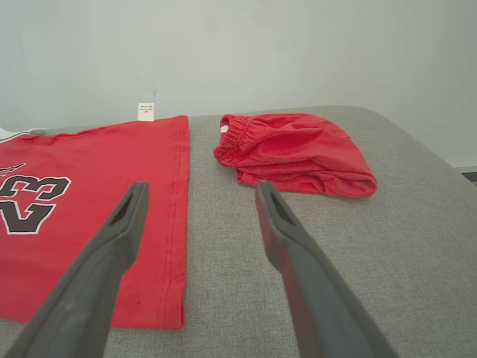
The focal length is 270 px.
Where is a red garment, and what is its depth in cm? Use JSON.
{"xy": [292, 149], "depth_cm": 28.0}
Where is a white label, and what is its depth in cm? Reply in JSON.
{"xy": [146, 107], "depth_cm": 41.8}
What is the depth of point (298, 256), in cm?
7.5
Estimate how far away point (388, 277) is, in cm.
20.8
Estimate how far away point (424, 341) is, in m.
0.170
